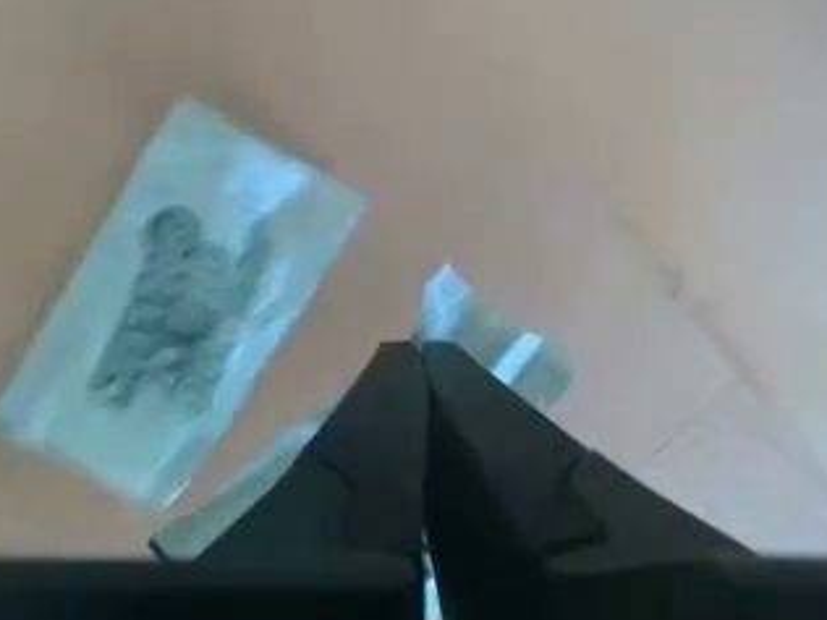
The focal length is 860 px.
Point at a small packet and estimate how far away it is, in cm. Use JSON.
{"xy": [226, 228], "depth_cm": 13.4}
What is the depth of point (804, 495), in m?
0.160
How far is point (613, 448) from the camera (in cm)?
15.2
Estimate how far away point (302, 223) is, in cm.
13.6
